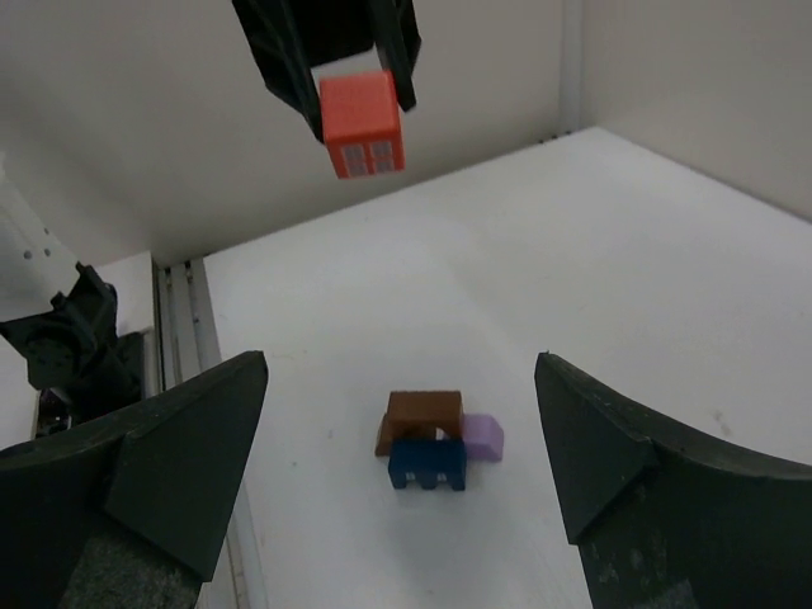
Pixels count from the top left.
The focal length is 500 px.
Do you disagree or agree: the gripper isn't to the left of the pale purple block located at (484, 437) in the wrist camera image.

Disagree

If the arm jogs its gripper a bit to the left in the camera image, does that move it toward or away from the pale purple block located at (484, 437)?

Away from

